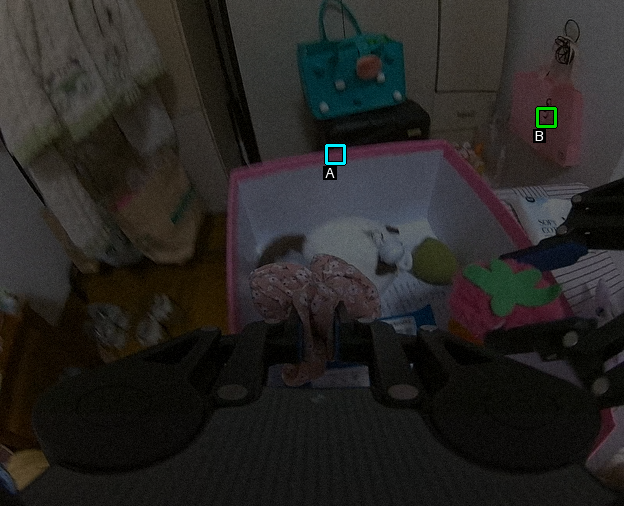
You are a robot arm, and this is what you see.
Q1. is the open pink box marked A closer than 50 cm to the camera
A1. yes

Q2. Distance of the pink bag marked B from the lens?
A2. 68.3 cm

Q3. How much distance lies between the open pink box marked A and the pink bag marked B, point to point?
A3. 94.4 cm

